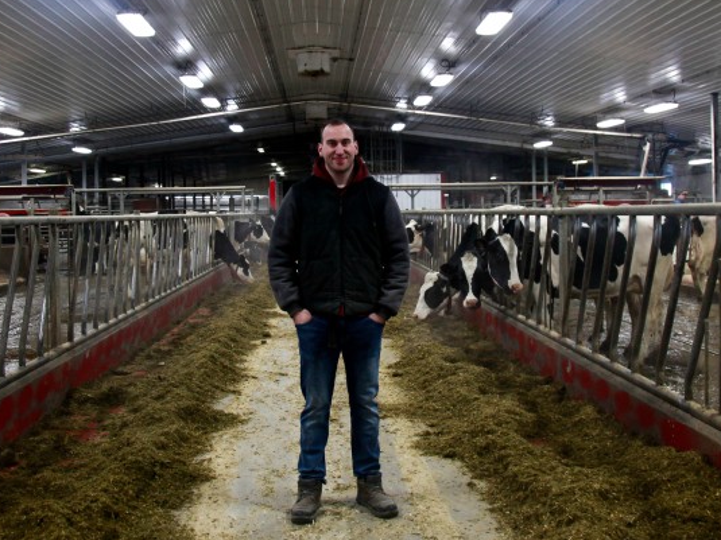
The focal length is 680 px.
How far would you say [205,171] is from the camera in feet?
116

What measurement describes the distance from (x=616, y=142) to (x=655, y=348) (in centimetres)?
1902

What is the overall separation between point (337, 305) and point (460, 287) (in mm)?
4194

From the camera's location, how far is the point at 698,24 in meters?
10.5

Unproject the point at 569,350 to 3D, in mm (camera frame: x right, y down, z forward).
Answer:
(1595, 607, 5223)

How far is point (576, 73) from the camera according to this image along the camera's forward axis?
14.2 m

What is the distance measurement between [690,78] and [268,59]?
9105 millimetres

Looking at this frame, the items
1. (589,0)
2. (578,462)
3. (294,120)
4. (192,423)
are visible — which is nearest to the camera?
(578,462)

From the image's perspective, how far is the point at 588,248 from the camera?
16.5ft

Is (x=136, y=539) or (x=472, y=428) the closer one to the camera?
(x=136, y=539)

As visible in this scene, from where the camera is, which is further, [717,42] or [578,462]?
[717,42]

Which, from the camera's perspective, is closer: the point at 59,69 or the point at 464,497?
the point at 464,497

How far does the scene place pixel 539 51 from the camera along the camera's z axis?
1290 centimetres

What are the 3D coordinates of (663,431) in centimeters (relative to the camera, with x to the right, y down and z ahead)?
(166, 88, 378)

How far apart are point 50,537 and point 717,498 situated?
112 inches

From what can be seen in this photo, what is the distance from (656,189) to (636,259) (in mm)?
10850

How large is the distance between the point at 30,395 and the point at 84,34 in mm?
8721

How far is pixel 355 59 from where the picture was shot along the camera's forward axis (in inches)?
586

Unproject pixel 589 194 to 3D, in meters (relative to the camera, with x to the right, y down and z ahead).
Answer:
(5.36, -1.79, 15.73)

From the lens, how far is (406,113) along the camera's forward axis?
21.1m

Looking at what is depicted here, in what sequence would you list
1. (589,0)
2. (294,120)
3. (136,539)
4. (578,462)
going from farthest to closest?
(294,120) → (589,0) → (578,462) → (136,539)

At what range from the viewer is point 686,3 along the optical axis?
9608 mm

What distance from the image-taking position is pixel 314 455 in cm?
340
